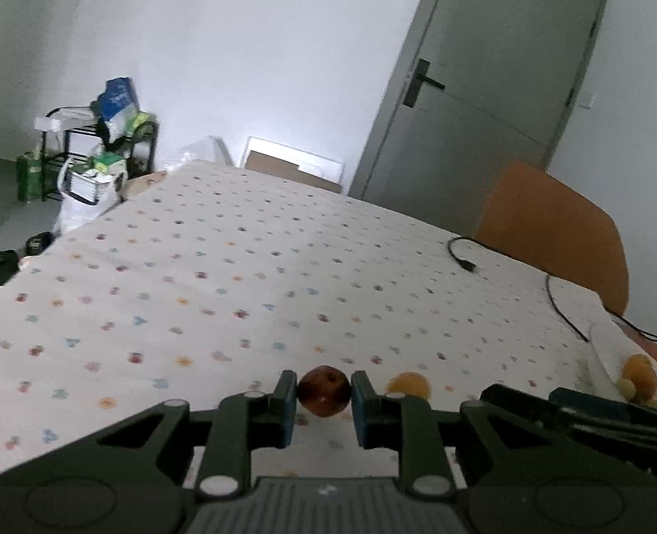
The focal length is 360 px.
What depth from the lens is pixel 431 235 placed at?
1.528 feet

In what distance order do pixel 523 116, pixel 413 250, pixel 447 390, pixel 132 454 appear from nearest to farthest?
pixel 132 454, pixel 447 390, pixel 413 250, pixel 523 116

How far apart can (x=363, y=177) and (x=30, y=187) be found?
173.7 cm

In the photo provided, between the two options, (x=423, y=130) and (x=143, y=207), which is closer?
(x=143, y=207)

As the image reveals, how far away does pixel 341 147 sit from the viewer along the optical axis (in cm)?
159.2

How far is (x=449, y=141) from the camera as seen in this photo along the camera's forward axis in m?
1.525

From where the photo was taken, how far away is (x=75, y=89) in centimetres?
142.4

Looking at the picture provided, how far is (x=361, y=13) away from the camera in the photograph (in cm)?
129.9

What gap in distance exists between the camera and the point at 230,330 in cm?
20.2

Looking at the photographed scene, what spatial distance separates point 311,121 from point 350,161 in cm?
25.9

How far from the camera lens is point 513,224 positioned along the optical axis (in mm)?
647

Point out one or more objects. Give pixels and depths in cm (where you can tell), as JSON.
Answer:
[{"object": "small orange fruit", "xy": [409, 385]}, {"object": "orange chair", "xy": [554, 231], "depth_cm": 69.7}, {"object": "cluttered rack", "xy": [101, 153], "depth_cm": 134.2}, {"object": "small dark red fruit", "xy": [324, 391], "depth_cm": 13.7}]

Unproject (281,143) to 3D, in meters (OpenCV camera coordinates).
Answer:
(-0.214, -0.571, 1.592)

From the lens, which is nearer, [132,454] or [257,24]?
[132,454]

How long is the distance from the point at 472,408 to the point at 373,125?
5.204 ft

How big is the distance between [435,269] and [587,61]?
1786 mm

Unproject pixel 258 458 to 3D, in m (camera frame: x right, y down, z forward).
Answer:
(-0.031, 0.082, 0.139)

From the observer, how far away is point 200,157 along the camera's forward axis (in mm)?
1401
